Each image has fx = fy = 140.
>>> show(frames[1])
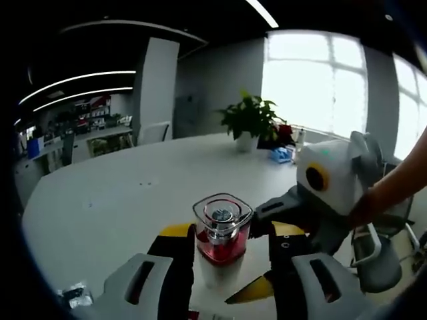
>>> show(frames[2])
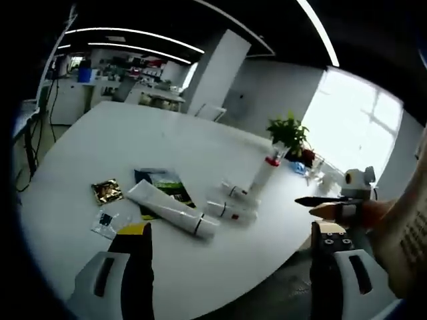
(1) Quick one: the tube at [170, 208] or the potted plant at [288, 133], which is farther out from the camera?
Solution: potted plant
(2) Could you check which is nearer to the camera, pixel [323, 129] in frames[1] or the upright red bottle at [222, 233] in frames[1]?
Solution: upright red bottle at [222, 233] in frames[1]
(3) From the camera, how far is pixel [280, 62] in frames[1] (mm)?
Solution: 1740
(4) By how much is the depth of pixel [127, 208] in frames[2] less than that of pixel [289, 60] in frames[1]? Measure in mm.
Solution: 1431
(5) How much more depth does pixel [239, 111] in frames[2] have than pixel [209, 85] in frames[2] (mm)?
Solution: 766
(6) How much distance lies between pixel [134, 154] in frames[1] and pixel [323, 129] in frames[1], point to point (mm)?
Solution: 2230
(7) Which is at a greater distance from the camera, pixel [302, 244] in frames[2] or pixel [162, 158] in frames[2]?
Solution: pixel [162, 158] in frames[2]
